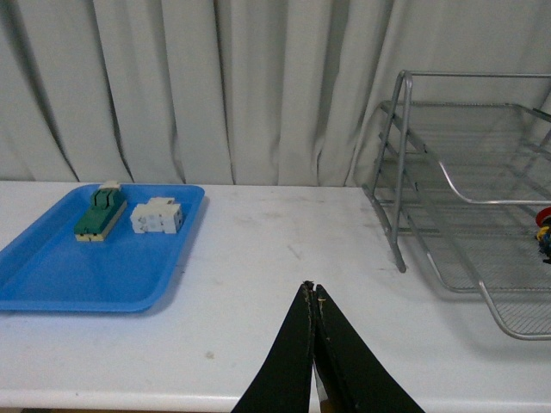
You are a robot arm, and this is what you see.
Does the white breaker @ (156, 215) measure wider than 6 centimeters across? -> yes
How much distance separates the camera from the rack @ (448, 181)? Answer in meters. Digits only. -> 0.394
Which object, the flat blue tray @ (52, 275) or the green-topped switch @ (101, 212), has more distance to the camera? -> green-topped switch
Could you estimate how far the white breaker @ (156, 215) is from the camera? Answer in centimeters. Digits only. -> 57.7
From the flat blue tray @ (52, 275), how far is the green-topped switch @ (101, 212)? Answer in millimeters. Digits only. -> 134
